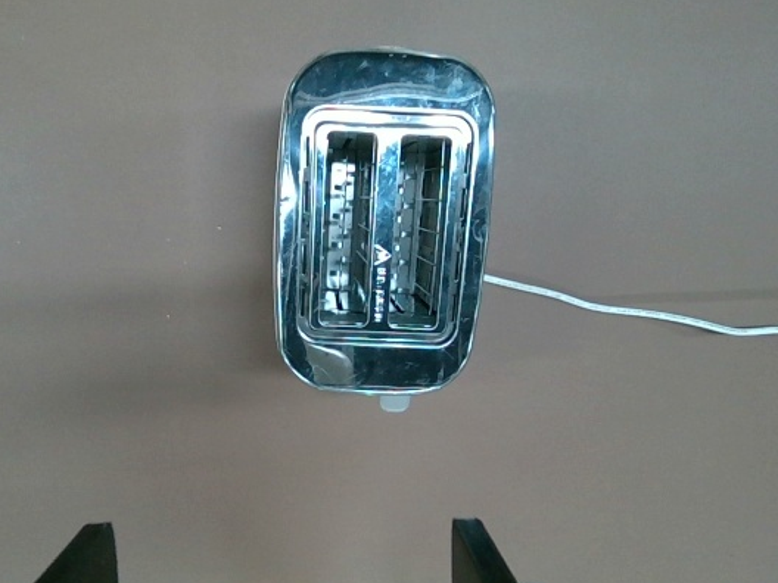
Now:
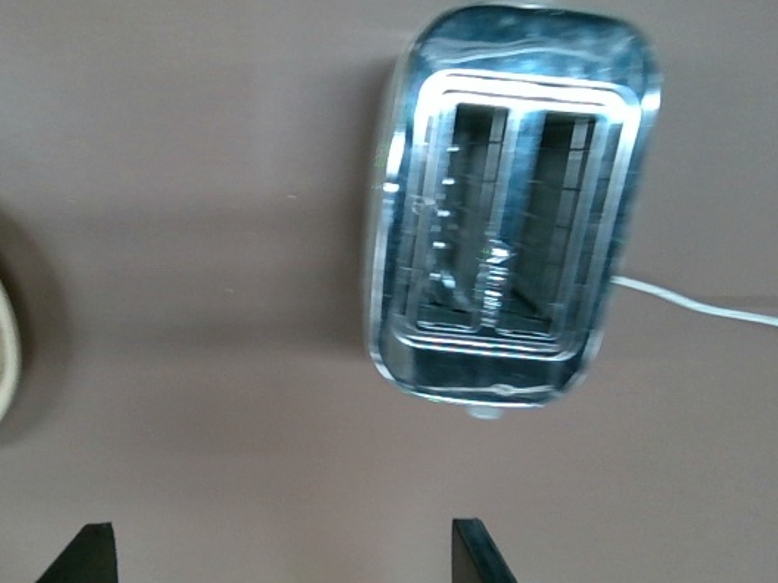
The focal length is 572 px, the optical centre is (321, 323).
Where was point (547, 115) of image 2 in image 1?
[407, 139]
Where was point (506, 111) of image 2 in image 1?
[372, 136]
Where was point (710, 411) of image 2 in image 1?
[617, 401]
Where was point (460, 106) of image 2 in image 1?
[333, 135]
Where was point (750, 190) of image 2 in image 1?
[621, 200]
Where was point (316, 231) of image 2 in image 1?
[243, 258]
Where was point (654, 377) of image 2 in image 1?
[562, 373]
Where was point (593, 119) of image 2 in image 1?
[448, 141]
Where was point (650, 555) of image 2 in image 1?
[582, 544]
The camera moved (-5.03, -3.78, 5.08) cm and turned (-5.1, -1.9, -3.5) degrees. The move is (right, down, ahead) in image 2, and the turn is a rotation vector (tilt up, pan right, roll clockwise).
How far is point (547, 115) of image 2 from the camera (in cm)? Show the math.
In image 1: (407, 139)
Lens distortion: small
Without the rotation = (407, 139) rotated by (5.1, 1.9, 3.5) degrees = (443, 86)
Shift in x = 443 − 547 = -104 px
Pixels from centre = 443 − 321 = 122 px
Depth = (focal length × move right − pixels from centre × move ahead) / shift = (572 × (-5.03) − 122 × 5.08) / (-104) = (-2877.16 − 619.76) / (-104) = -3496.92 / (-104) = 33.6 cm
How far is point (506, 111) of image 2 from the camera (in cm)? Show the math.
In image 1: (372, 136)
Lens distortion: small
Without the rotation = (372, 136) rotated by (5.1, 1.9, 3.5) degrees = (407, 81)
Shift in x = 407 − 506 = -99 px
Pixels from centre = 407 − 321 = 86 px
Depth = (focal length × move right − pixels from centre × move ahead) / shift = (572 × (-5.03) − 86 × 5.08) / (-99) = (-2877.16 − 436.88) / (-99) = -3314.04 / (-99) = 33.5 cm
